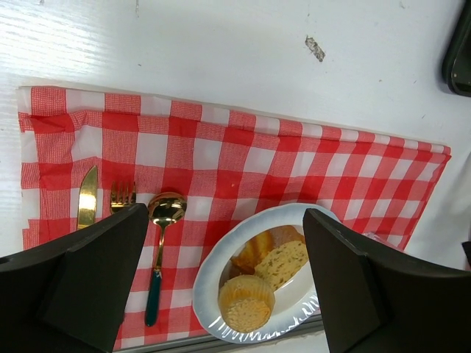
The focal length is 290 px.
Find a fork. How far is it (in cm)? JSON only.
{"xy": [121, 200], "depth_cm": 27.6}
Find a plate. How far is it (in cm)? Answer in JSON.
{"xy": [296, 298], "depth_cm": 39.9}
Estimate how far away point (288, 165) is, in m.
0.317
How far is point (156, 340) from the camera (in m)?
0.356
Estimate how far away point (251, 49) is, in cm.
27.3
